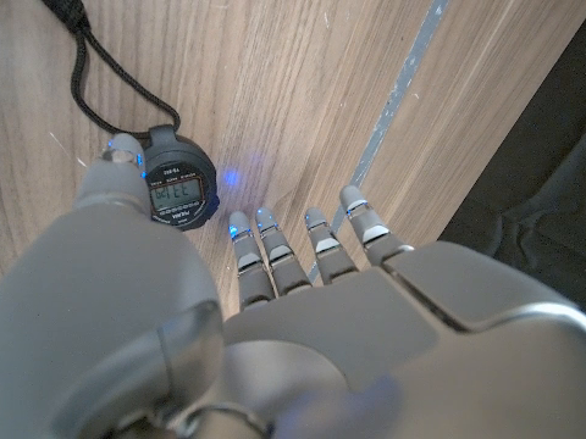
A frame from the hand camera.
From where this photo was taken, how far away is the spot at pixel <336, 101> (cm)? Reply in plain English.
The spot at pixel <336, 101> sits about 23.4 cm away.
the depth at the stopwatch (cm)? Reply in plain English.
Its depth is about 17.7 cm.
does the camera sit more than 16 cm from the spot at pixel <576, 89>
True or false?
True.
